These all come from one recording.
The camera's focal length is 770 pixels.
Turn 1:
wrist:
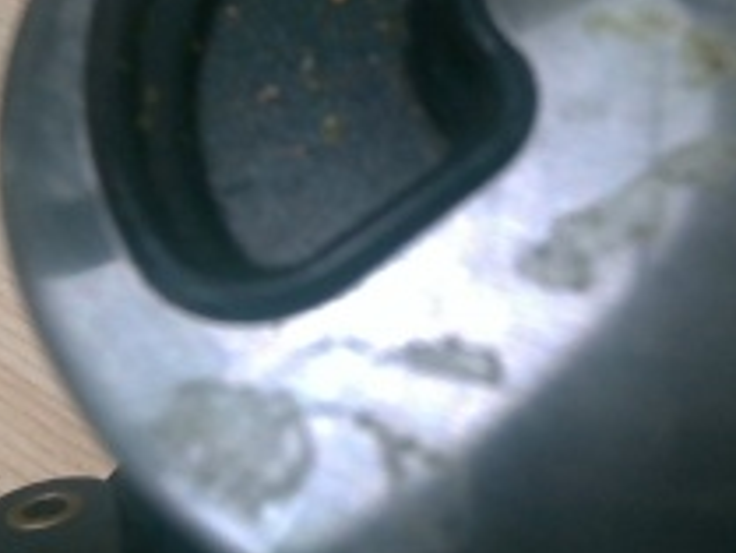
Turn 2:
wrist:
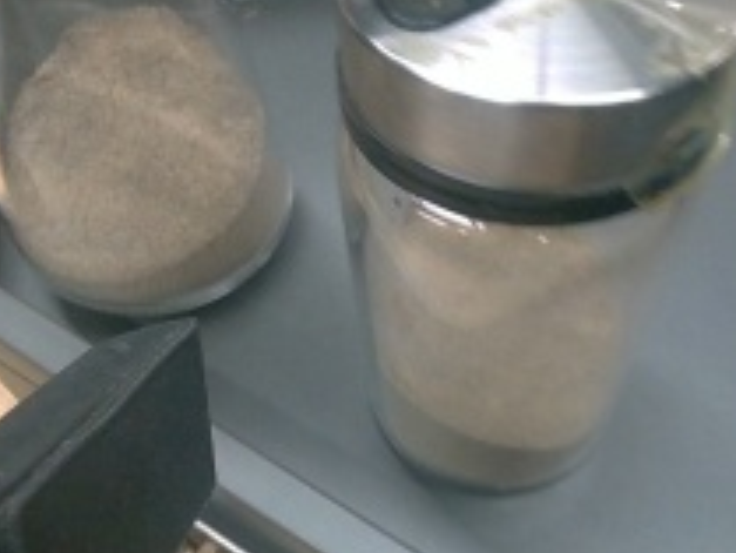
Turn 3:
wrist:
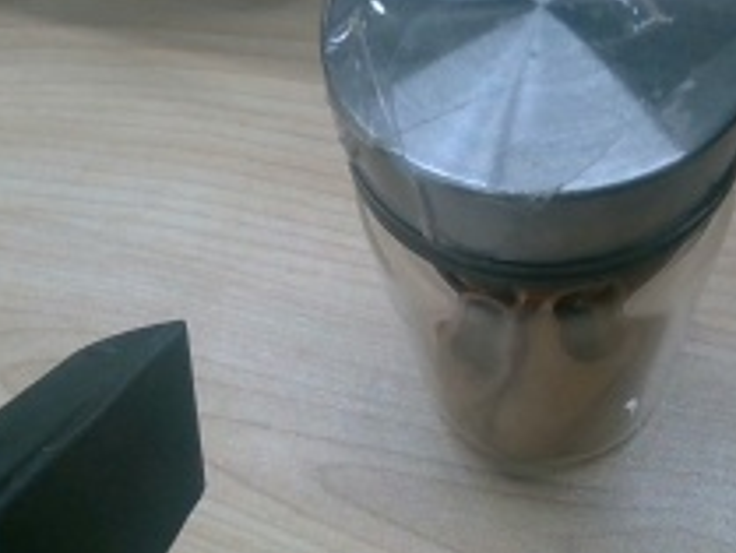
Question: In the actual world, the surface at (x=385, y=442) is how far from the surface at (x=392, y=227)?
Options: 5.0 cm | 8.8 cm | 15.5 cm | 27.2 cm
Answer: 8.8 cm

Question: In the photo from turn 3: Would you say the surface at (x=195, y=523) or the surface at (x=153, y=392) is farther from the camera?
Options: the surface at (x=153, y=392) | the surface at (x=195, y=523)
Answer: the surface at (x=195, y=523)

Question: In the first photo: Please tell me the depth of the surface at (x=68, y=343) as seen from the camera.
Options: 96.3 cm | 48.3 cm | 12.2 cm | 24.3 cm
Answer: 12.2 cm

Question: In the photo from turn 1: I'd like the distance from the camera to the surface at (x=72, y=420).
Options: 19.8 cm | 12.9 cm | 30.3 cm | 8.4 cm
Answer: 12.9 cm

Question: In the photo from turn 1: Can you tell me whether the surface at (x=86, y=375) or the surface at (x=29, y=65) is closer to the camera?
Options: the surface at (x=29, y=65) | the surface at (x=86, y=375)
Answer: the surface at (x=86, y=375)

